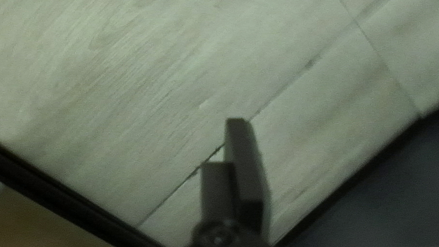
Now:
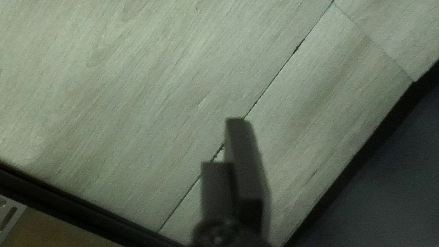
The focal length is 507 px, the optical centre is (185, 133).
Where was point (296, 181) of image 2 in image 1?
[285, 195]
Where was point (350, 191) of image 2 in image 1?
[334, 213]
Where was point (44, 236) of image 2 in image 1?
[16, 215]
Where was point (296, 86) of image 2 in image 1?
[303, 102]
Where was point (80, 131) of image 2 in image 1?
[72, 114]
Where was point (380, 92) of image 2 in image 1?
[385, 122]
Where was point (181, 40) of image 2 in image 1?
[195, 37]
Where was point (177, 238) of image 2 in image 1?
[155, 236]
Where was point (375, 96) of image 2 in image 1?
[379, 125]
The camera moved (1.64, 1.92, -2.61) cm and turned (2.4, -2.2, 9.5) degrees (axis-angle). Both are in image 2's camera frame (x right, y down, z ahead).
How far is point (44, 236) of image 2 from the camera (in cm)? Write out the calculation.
In image 1: (16, 215)
Lens distortion: small
With the camera's turn undone = (16, 215) rotated by (-2.4, 2.2, -9.5) degrees = (53, 261)
Parallax in y = 261 - 236 = 25 px
Pixels from centre = 261 - 133 = 128 px
Depth = (focal length * move down - pixels from centre * move ahead) / parallax = (507 * 1.92 - 128 * (-2.61)) / 25 = (973.44 - (-334.08)) / 25 = 1307.52 / 25 = 52.3 cm
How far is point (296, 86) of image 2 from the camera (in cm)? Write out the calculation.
In image 1: (303, 102)
Lens distortion: small
With the camera's turn undone = (303, 102) rotated by (-2.4, 2.2, -9.5) degrees = (318, 102)
Parallax in x = 318 - 296 = 22 px
Pixels from centre = 318 - 185 = 133 px
Depth = (focal length * move right - pixels from centre * move ahead) / parallax = (507 * 1.64 - 133 * (-2.61)) / 22 = (831.48 - (-347.13)) / 22 = 1178.61 / 22 = 53.6 cm
